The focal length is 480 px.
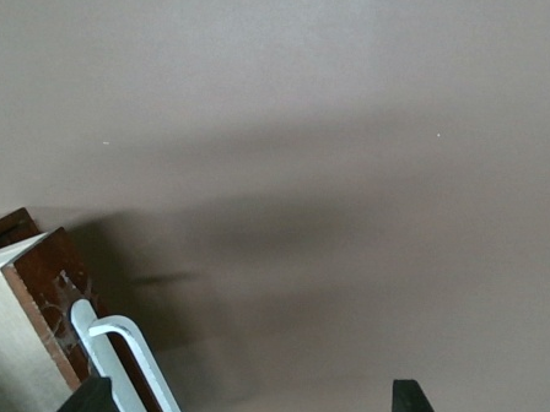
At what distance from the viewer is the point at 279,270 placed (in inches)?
20.34

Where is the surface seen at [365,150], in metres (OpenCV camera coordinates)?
(0.090, -0.056, 0.473)

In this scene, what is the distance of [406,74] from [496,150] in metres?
0.12

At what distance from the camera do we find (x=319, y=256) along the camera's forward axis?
1.673 ft

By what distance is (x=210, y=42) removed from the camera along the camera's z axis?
445 mm

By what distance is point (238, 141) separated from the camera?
47.3 cm

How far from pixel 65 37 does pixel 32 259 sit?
0.23m

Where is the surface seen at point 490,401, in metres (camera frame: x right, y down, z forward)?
(0.260, 0.236, 0.564)

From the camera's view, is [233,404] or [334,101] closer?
[334,101]

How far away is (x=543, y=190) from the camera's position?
1.576 feet

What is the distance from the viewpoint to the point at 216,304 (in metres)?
0.53

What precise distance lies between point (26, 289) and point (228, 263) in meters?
0.23

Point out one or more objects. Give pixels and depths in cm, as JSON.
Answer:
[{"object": "handle", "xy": [139, 392], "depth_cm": 42.3}]

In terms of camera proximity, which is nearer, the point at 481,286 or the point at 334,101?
the point at 334,101

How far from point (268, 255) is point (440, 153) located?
0.674ft

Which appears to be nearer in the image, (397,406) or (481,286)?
(397,406)

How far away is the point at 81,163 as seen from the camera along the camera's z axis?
1.590 feet

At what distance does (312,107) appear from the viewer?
1.513ft
